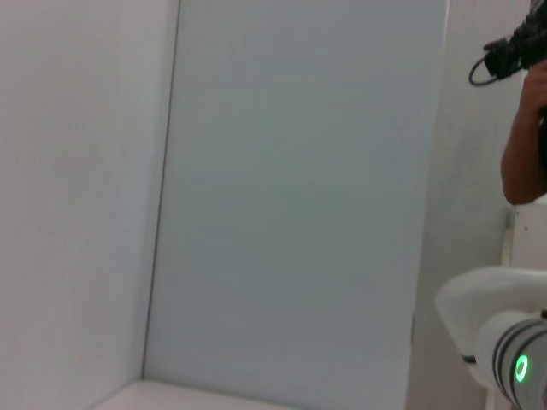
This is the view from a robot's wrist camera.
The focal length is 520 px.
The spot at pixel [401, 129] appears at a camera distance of 68.6 centimetres.
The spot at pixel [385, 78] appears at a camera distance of 68.8 centimetres.
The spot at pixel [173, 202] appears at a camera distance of 75.9 centimetres.
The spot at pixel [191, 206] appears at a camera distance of 75.6 centimetres.
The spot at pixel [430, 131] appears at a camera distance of 68.0 centimetres.
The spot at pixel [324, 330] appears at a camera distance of 72.1 centimetres.
